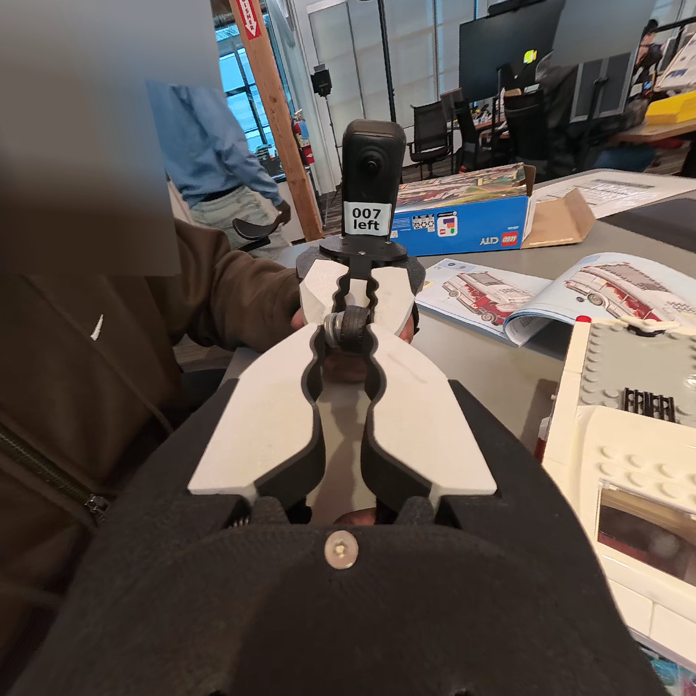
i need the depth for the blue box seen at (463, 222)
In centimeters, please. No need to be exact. 44 centimeters.
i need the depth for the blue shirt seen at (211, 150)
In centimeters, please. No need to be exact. 109 centimeters.
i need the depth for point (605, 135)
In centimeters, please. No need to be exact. 171 centimeters.
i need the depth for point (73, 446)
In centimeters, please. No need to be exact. 21 centimeters.
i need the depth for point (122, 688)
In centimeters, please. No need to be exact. 4 centimeters.
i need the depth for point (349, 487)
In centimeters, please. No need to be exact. 21 centimeters.
